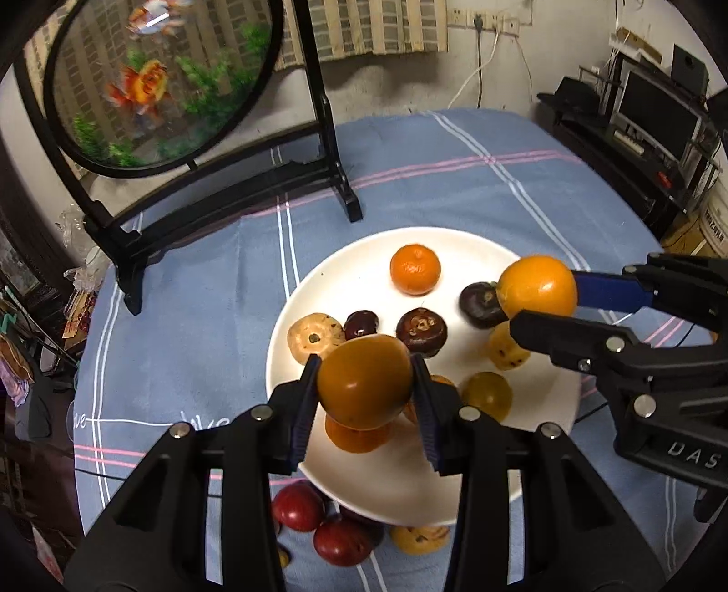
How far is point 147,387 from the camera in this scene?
22.9cm

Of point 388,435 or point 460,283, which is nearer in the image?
point 388,435

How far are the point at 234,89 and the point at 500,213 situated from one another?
33.7 cm

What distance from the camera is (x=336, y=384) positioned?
0.093 m

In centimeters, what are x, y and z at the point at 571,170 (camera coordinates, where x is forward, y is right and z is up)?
(33.6, 34.4, 19.5)

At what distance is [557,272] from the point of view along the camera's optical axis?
0.096 metres

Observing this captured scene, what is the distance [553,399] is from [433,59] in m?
1.052

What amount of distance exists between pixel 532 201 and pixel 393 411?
0.332m

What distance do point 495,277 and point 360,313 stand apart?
5.26 inches

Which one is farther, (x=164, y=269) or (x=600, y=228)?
(x=164, y=269)

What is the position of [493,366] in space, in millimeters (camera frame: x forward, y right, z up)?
(209, 109, -65)

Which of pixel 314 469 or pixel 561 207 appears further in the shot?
pixel 561 207

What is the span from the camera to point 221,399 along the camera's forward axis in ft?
0.717

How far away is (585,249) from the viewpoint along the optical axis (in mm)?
254

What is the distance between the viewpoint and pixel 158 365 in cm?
24.4

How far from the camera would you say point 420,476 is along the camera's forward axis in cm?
16.7

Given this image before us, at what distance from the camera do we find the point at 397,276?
238mm
